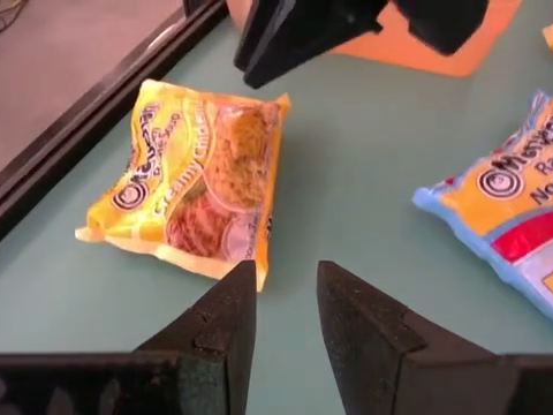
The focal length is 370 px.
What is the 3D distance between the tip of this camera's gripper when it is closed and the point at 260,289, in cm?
11.0

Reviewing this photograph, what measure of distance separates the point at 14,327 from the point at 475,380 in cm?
25.5

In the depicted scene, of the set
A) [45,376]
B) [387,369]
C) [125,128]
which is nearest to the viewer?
[45,376]

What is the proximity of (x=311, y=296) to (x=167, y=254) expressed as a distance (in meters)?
0.090

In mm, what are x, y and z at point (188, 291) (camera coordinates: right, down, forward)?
(-54, 51, 226)

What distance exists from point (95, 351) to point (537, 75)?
0.397 meters

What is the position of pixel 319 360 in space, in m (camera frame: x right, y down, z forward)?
(0.023, 0.083, 0.202)

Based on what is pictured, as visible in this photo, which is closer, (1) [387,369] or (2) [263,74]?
(1) [387,369]

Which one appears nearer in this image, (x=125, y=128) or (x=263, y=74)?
(x=263, y=74)

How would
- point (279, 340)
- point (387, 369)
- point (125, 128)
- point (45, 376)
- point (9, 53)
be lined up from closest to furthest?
point (45, 376)
point (387, 369)
point (279, 340)
point (125, 128)
point (9, 53)

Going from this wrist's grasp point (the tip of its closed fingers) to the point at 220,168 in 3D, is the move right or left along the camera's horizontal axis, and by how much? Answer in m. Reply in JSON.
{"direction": "left", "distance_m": 0.038}

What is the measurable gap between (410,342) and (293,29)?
0.183 meters

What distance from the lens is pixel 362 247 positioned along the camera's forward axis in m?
0.241

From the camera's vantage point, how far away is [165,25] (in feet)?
6.459

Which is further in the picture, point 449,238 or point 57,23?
point 57,23

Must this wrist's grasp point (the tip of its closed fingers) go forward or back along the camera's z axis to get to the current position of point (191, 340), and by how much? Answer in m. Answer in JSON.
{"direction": "back", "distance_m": 0.049}

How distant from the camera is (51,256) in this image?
240 mm

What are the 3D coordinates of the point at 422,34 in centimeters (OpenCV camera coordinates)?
(6.0, -7.1, 15.8)

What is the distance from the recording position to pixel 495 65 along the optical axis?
0.338 meters

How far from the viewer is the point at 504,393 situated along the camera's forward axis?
38mm

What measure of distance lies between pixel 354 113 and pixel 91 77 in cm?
181.9

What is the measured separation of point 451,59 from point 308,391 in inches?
11.05

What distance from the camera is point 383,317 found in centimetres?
7.1

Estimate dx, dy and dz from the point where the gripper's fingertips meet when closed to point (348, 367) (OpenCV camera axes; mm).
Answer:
(12, 14, -29)

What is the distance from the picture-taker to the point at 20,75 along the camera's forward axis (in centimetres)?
179.2

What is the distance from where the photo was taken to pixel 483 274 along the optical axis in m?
0.228

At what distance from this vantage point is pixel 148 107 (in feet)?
0.884
